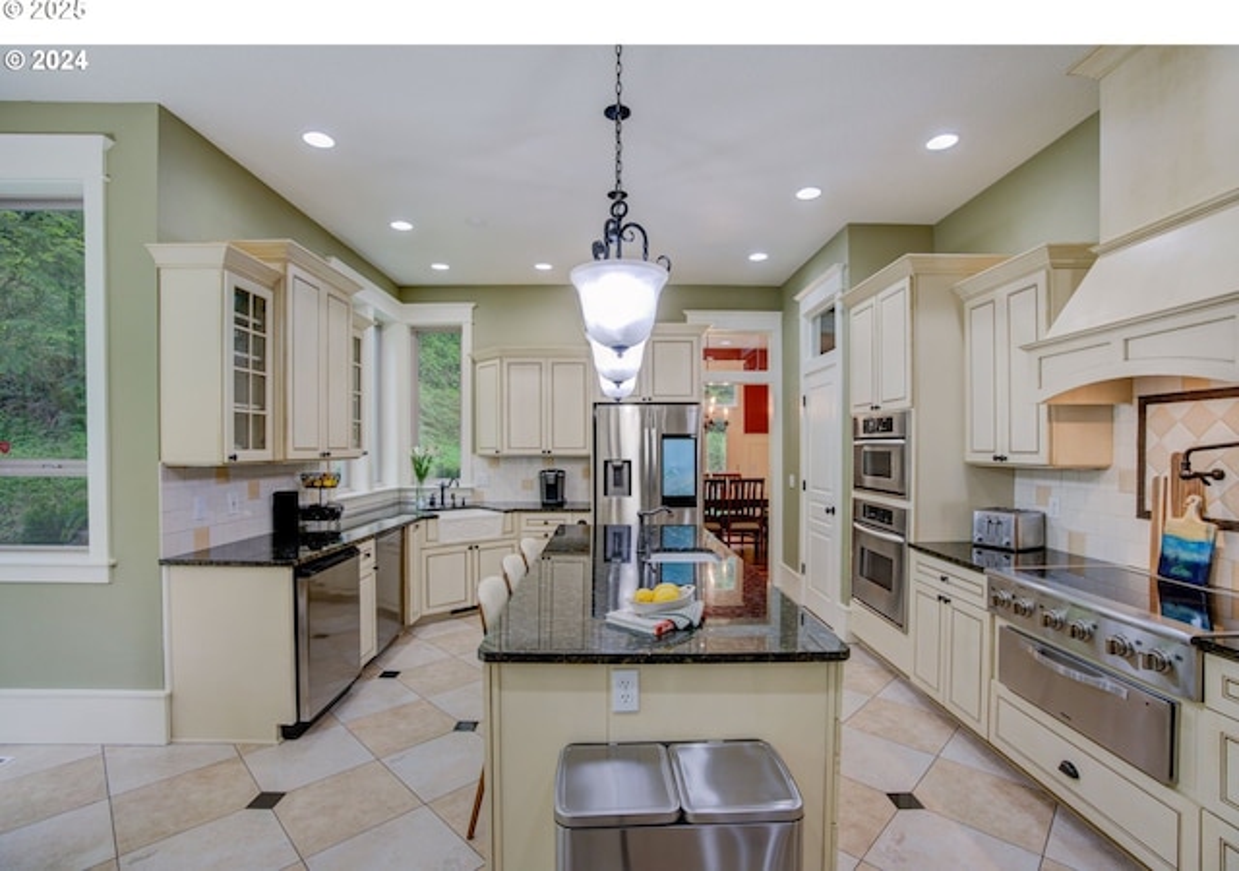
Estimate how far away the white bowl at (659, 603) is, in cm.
179.1
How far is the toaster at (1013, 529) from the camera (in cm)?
296.7
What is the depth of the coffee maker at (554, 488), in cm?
535.9
